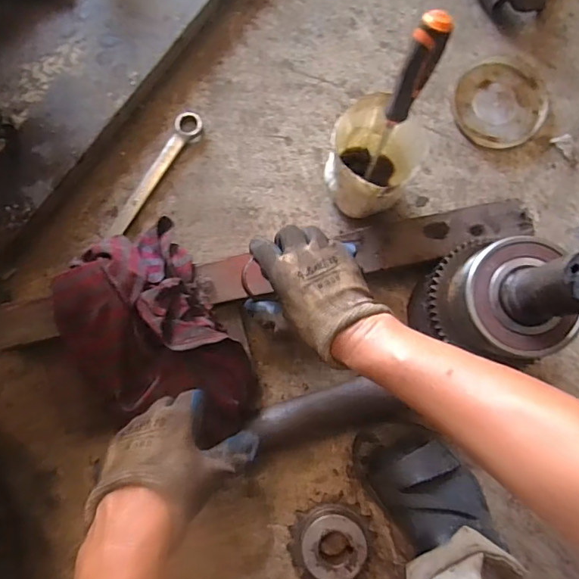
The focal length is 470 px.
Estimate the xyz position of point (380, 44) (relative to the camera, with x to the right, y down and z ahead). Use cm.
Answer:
(11.7, -31.7, 62.8)

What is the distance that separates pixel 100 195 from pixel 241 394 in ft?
1.003

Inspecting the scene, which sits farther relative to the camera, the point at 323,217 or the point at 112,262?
the point at 323,217

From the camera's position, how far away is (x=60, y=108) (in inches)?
22.50

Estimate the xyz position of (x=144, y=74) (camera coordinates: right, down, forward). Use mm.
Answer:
(-178, -262, 583)

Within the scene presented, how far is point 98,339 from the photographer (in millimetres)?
453

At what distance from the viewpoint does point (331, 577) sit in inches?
19.88

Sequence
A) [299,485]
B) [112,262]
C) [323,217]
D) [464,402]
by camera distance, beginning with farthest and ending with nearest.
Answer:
[323,217], [299,485], [112,262], [464,402]

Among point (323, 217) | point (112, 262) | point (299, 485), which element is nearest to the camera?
point (112, 262)

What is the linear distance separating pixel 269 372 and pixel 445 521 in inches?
9.75

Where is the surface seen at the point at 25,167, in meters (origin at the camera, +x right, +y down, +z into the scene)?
(-0.314, -0.144, 0.559)

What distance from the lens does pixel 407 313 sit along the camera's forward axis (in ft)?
1.886

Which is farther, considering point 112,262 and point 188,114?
point 188,114

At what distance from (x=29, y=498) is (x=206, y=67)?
0.567 m

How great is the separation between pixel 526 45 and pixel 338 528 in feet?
2.121

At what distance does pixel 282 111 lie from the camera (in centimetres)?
61.1

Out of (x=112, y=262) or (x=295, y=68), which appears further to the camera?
(x=295, y=68)

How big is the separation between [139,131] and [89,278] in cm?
24.1

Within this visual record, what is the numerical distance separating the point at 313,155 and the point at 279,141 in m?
0.047

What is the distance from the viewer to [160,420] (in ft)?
1.125

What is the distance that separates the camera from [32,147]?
1.842 ft

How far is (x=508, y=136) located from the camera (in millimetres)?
613

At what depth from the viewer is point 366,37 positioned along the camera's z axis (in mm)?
630
